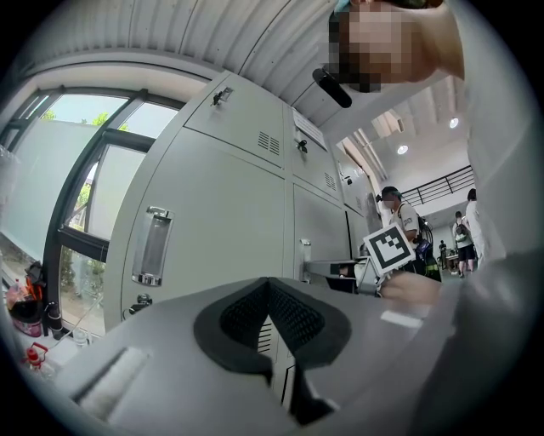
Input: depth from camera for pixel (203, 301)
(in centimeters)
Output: Roughly 6.1 cm.
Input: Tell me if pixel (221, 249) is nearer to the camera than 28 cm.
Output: Yes
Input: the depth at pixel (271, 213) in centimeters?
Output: I'd estimate 26.5 cm.
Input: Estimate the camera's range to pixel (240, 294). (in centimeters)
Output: Close to 7.6 cm.
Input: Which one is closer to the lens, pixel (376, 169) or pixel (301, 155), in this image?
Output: pixel (301, 155)
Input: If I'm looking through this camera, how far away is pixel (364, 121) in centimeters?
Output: Estimated at 112.4 cm.
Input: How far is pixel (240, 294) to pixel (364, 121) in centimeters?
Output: Close to 196.8 cm.
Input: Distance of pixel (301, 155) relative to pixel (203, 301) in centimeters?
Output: approx 44.8 cm
